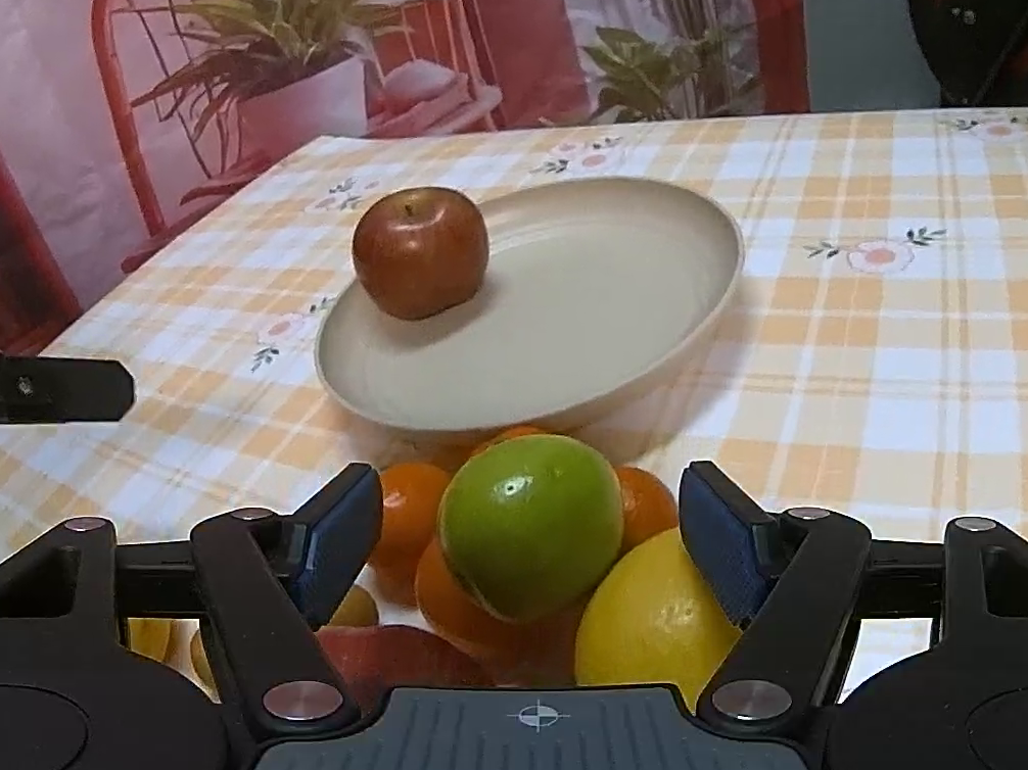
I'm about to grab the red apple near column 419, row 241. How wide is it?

~6.5 cm

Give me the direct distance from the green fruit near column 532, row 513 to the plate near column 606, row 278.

~24.3 cm

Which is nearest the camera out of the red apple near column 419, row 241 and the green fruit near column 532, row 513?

the green fruit

